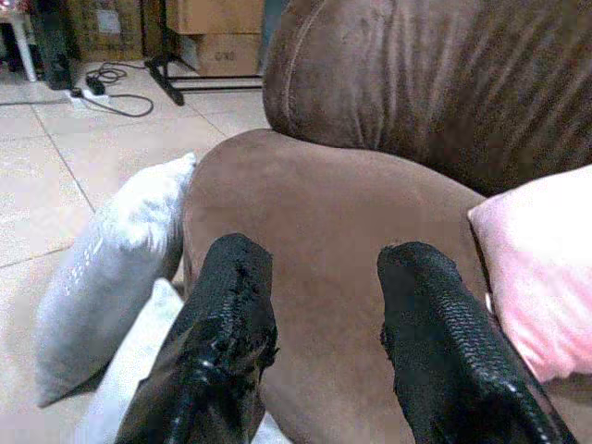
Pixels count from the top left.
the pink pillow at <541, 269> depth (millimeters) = 340
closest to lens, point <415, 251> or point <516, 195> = point <415, 251>
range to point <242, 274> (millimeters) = 76
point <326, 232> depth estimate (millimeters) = 445
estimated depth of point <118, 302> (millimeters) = 524
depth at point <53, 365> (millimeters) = 594
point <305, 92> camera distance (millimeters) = 641
